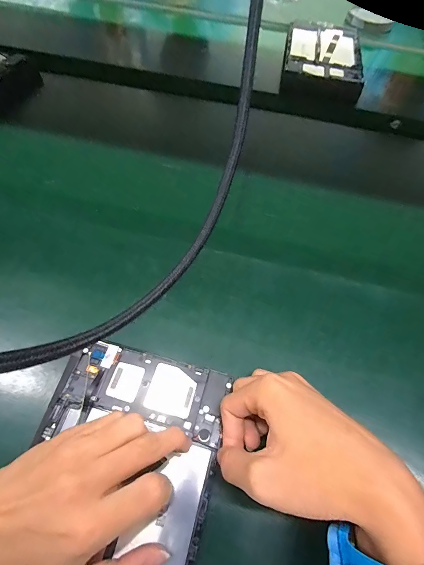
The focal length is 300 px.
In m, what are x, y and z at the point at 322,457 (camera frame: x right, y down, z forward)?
(0.069, 0.110, 0.189)

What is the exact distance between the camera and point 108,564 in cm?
20.7

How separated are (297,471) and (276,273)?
0.740 ft

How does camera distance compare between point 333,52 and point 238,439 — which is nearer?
point 238,439

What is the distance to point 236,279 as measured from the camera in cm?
36.5

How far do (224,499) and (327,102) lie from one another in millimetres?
663

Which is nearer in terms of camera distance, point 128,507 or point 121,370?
point 128,507

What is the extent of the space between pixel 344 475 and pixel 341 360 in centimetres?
16.1

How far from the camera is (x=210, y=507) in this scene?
256mm

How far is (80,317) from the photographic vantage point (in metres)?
0.34

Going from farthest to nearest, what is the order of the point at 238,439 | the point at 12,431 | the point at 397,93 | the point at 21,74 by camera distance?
the point at 397,93 → the point at 21,74 → the point at 12,431 → the point at 238,439

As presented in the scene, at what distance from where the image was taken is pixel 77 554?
18.0cm

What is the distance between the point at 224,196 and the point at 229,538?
0.27 m

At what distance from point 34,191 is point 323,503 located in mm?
481

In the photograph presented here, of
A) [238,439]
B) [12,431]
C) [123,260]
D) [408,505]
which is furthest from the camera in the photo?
[123,260]

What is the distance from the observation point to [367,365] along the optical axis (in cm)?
32.6

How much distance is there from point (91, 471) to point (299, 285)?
0.898 ft

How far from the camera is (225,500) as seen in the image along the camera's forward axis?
10.22 inches

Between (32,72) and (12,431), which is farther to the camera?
(32,72)

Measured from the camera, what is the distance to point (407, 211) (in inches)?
16.45

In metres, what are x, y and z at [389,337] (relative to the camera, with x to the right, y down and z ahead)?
(0.200, 0.062, 0.341)

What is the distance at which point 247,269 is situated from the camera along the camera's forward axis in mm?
373

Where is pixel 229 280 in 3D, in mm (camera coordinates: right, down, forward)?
(21, -2, 364)
